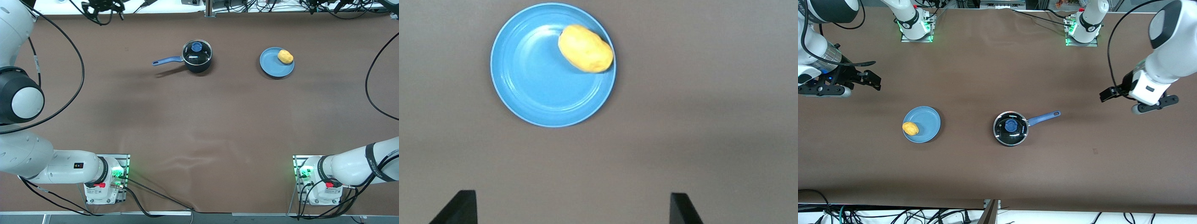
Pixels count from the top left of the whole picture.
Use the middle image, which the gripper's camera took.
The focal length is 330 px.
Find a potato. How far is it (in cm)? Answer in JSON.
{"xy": [587, 47], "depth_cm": 48.6}
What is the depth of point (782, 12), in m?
0.54
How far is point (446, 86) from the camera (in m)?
0.55
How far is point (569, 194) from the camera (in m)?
0.58
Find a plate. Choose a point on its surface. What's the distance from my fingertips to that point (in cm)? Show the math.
Where the fingertips would meet: pixel (576, 198), depth ~ 16.4 cm
Plate: pixel (535, 82), depth ~ 54.3 cm
Ahead = object depth - fingertip depth = 54.3 - 16.4 = 37.9 cm
Right of the fingertips ~ -9.1 cm
Down from the fingertips ~ -5.4 cm
Distance = sqrt(ahead**2 + right**2 + down**2) = sqrt(37.9**2 + (-9.1)**2 + (-5.4)**2) = 39.3 cm
